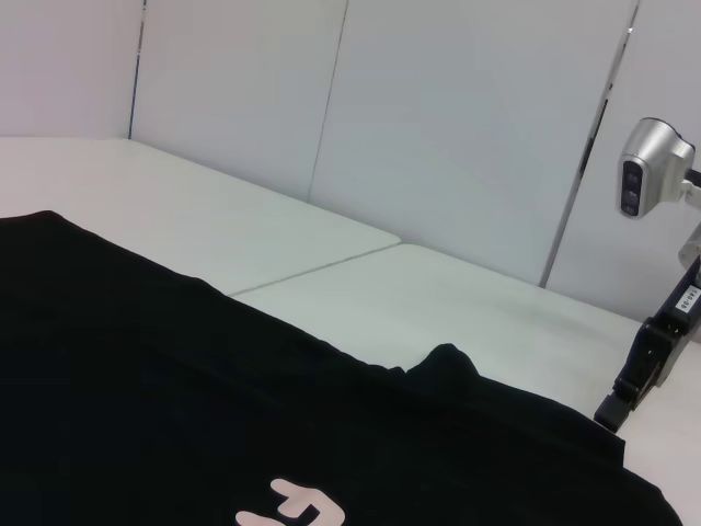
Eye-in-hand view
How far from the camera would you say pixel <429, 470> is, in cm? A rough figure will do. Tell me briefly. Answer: Maybe 42 centimetres.
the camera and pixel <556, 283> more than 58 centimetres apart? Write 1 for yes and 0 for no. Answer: 1
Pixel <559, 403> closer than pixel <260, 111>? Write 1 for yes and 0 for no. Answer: 1
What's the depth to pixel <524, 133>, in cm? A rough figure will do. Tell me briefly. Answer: The camera is 87 centimetres from pixel <524, 133>.
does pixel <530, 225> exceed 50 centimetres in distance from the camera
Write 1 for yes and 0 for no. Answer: 1
